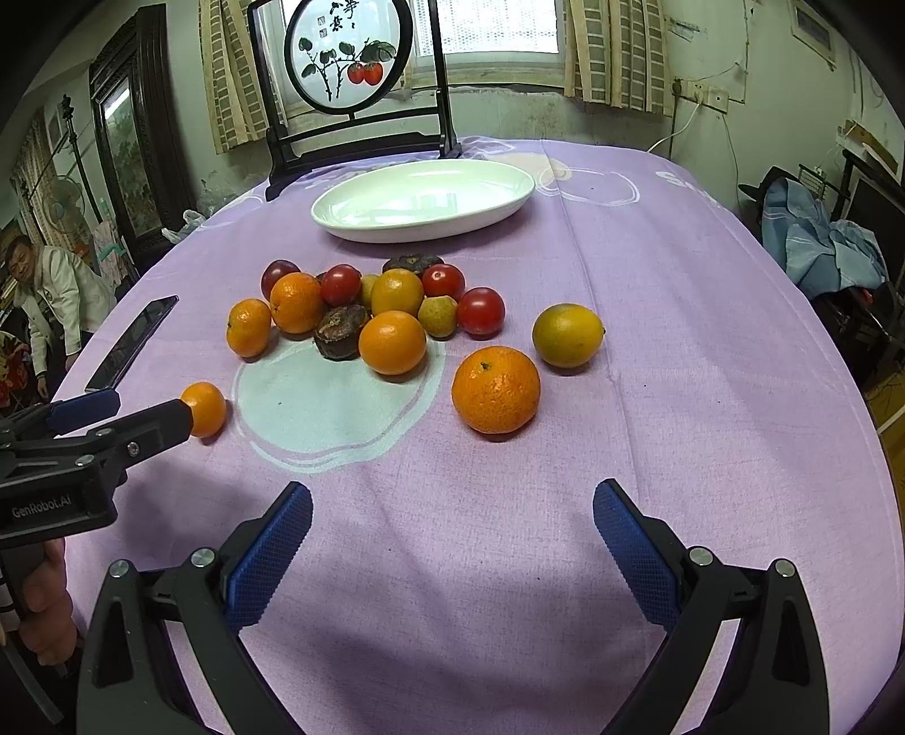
The greenish citrus is roughly 39 mm across.
The distance separating the lone fruit @ (207, 407) and the plate @ (509, 201) is roughly 290 mm.
From the look of it, the tangerine is 155 mm from the camera.
Seen from the camera, the plate lies at a depth of 281 mm.
